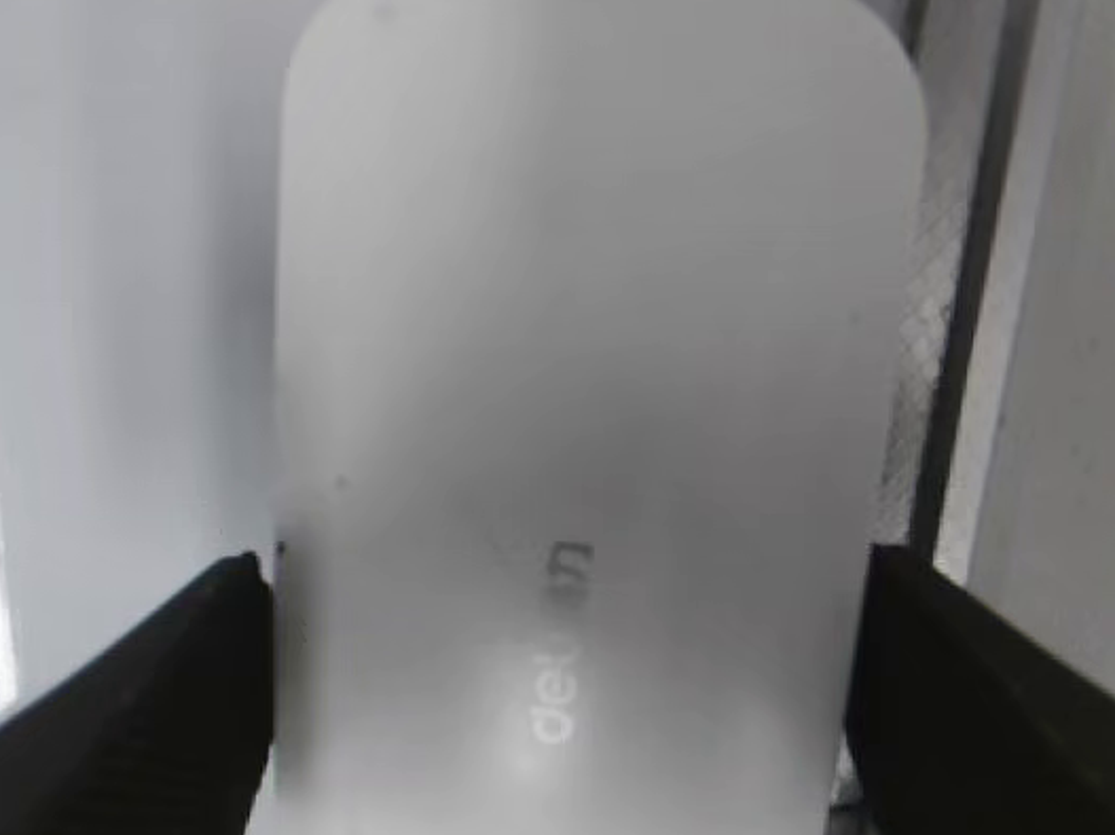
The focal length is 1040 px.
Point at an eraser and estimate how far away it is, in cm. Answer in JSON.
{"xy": [582, 356], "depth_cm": 10.5}
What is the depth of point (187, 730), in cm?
9.5
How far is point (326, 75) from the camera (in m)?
0.105
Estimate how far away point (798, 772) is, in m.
0.114
